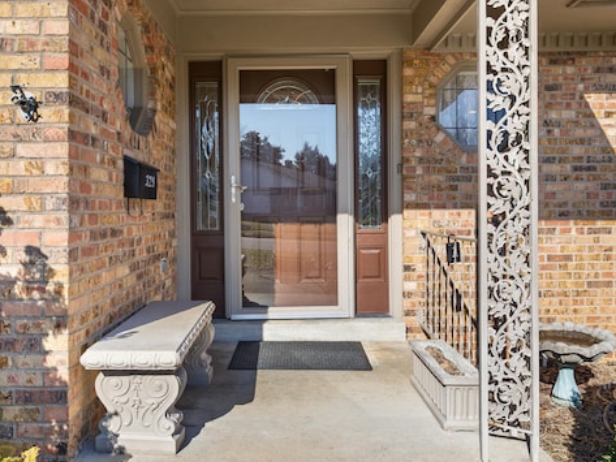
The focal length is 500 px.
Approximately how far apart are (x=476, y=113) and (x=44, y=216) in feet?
11.6

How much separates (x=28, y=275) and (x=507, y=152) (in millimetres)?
2194

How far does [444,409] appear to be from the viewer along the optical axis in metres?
2.54

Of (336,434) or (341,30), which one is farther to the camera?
(341,30)

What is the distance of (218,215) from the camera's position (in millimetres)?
4420

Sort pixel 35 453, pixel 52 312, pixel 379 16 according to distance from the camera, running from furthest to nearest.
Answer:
pixel 379 16 > pixel 52 312 > pixel 35 453

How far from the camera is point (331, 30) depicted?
4.20 meters

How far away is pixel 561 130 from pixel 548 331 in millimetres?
1734

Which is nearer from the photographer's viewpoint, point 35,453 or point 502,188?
point 35,453

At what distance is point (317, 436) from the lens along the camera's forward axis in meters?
2.48

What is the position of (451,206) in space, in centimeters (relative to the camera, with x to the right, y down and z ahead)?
(122, -21, 433)

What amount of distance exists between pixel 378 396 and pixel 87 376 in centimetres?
160

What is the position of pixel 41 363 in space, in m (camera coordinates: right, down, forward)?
(-1.16, 0.58, 2.15)

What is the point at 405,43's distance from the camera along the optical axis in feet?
13.8

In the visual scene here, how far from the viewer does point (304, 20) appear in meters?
4.18

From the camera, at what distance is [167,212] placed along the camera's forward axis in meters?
3.92

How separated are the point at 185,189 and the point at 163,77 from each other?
0.98 meters

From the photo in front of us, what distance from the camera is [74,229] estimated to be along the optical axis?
2180 millimetres

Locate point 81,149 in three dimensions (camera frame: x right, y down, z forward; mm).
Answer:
(-1038, -376, 2247)

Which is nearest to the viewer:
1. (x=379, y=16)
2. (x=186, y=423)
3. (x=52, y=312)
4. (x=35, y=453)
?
(x=35, y=453)

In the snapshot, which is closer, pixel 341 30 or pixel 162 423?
pixel 162 423

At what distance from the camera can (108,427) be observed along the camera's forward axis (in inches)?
88.7

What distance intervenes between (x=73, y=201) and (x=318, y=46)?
2742 mm
